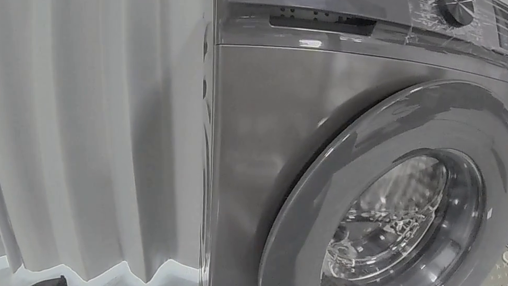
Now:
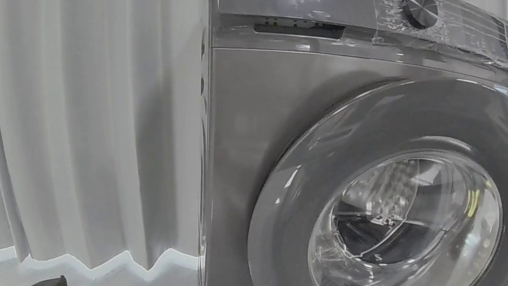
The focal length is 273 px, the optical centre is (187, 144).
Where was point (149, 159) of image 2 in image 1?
[147, 167]
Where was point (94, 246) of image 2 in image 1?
[89, 256]
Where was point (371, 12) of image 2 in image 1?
[404, 6]
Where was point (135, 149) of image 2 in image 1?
[131, 156]
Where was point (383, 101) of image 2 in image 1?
[418, 111]
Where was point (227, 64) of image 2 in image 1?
[237, 65]
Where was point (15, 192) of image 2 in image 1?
[6, 201]
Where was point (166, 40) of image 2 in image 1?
[165, 39]
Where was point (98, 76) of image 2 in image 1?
[91, 78]
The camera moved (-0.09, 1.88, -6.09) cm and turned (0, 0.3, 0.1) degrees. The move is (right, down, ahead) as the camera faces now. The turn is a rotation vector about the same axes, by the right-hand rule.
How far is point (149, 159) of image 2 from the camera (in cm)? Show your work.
In image 1: (147, 167)
Lens distortion: small
Corrected for the turn = (147, 167) rotated by (0, -0.3, -0.1) degrees = (146, 167)
Disparity in y = 167 - 159 = 8 px, too small to triangulate
Estimated depth: about 80.6 cm
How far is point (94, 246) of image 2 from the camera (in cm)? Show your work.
In image 1: (89, 256)
Lens distortion: too large to triangulate
Estimated depth: about 87.2 cm
